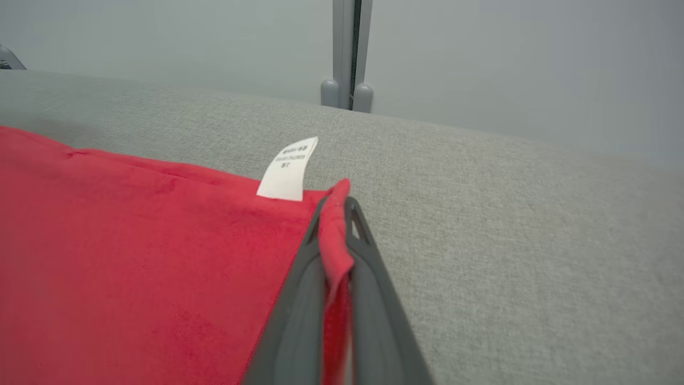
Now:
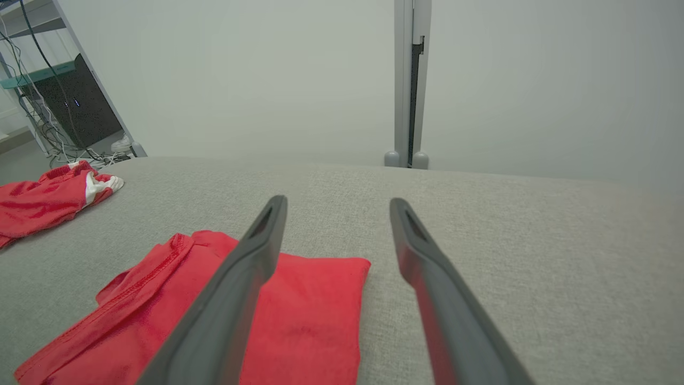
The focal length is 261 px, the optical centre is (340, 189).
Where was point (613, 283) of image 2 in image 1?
[556, 319]
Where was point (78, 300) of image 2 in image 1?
out of view
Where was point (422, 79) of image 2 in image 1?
out of view
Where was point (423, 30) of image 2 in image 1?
out of view
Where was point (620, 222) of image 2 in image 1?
[580, 213]
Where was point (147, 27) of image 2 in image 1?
out of view
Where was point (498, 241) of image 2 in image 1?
[411, 239]
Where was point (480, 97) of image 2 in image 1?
[441, 13]
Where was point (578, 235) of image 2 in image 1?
[523, 232]
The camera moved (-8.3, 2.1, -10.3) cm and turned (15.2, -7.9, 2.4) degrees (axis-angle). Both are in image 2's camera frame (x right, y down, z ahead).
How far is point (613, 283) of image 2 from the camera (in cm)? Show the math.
In image 1: (556, 319)
Lens distortion: too large to triangulate
Estimated depth: about 20.0 cm
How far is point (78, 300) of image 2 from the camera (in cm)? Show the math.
In image 1: out of view, so can't triangulate
Estimated depth: about 24.4 cm
